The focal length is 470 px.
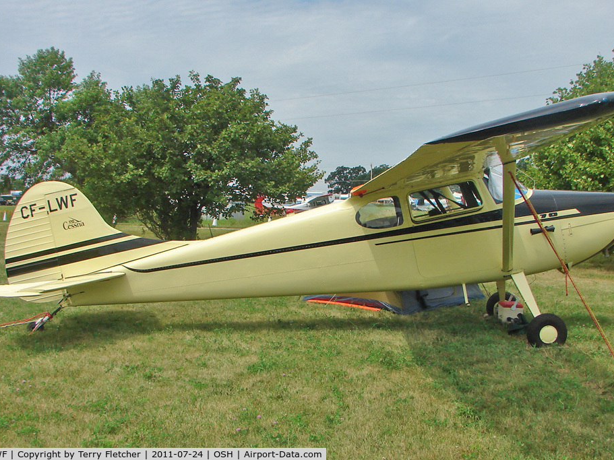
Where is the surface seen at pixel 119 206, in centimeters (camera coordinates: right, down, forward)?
(-618, -78, 1568)

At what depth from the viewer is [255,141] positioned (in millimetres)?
15267

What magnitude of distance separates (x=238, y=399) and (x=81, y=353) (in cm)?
255

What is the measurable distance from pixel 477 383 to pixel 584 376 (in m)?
1.10

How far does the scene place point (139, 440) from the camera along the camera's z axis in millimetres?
3698

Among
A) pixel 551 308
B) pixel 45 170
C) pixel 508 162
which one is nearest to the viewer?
pixel 508 162

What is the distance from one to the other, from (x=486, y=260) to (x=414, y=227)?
41.9 inches

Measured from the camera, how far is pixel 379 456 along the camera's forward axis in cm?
339

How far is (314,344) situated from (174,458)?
9.28ft

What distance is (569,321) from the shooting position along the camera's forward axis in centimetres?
691

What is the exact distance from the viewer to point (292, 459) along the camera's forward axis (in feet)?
11.1

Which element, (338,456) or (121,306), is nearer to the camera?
(338,456)

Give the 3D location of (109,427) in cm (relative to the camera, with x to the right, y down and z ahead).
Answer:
(-162, 162, 389)

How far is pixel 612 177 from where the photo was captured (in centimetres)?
1202

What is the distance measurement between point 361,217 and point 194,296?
2.50m

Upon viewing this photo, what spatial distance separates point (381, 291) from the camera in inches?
252

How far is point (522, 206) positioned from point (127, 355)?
17.9ft

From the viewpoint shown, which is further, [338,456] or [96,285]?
[96,285]

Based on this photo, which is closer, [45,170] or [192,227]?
[192,227]

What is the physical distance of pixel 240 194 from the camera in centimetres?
1566

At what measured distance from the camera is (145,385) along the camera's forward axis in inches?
190

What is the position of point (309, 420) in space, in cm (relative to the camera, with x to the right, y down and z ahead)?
(2, 160, 395)

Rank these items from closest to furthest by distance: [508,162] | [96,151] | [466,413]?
[466,413] < [508,162] < [96,151]
